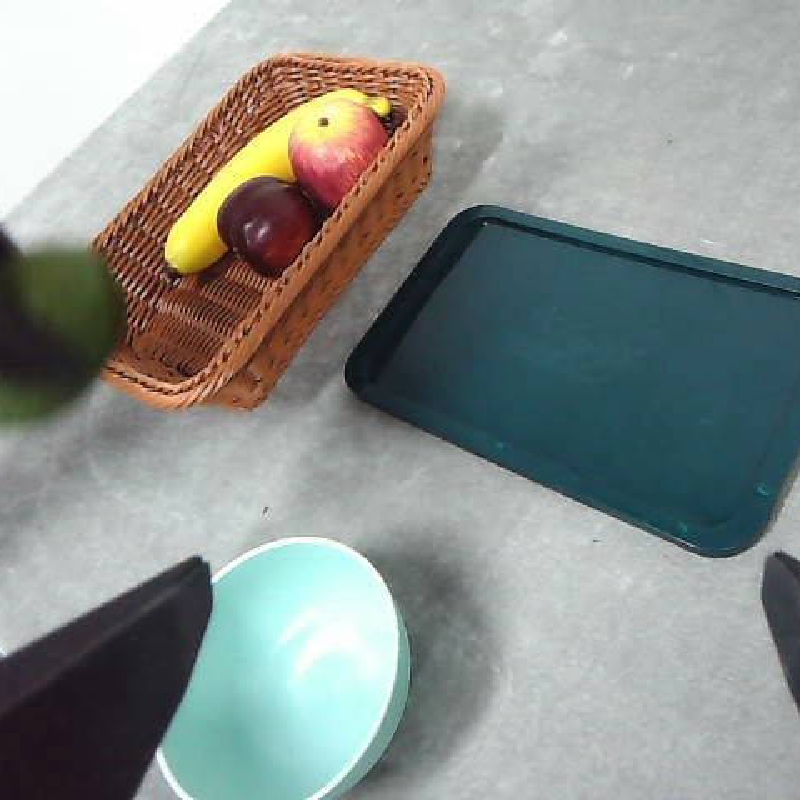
A point one quarter of the way from the red apple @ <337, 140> toward the banana lies on which side of the red apple, left or right?

left

Would panning the wrist camera slightly right bring the banana nearer the image centre?

no

In a smallest-to-largest lineup, would putting the red apple before the wicker basket @ <230, 354> be a mistake?

no

If the wrist turned the camera toward the wicker basket @ <230, 354>, would it be turning right or left?

left

Claim one: the red apple is longer than the wicker basket @ <230, 354>. Claim two: the red apple is shorter than the wicker basket @ <230, 354>. Which one can be rejected, claim two or claim one?

claim one

